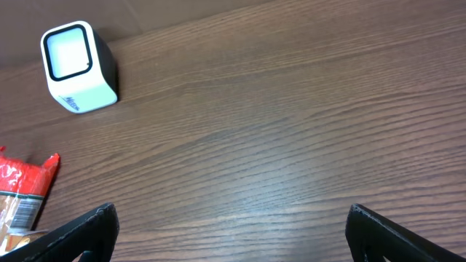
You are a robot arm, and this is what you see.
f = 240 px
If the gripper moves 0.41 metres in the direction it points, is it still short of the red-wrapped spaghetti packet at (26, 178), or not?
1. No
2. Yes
1.
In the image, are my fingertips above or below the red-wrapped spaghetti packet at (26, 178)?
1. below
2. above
1.
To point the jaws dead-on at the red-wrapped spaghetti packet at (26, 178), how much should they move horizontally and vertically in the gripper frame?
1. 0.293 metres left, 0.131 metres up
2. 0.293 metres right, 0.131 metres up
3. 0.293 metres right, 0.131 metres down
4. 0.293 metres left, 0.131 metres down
4.
